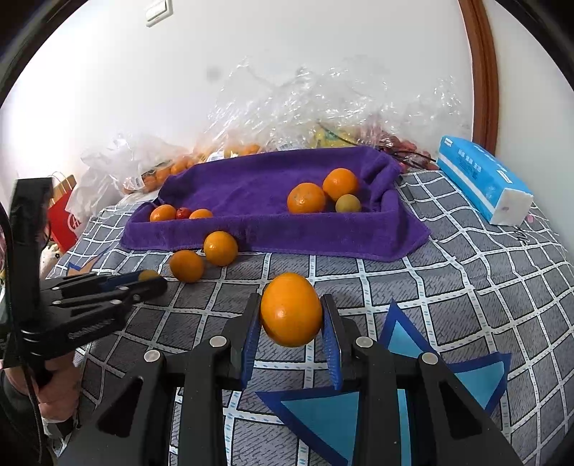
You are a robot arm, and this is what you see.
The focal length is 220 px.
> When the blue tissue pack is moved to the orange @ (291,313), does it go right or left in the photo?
left
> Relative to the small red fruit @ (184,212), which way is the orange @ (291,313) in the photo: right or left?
right
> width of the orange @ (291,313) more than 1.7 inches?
nope
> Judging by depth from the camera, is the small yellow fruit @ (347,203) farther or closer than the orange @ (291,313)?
farther
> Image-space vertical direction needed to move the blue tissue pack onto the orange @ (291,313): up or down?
down
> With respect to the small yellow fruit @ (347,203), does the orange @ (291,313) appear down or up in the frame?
down
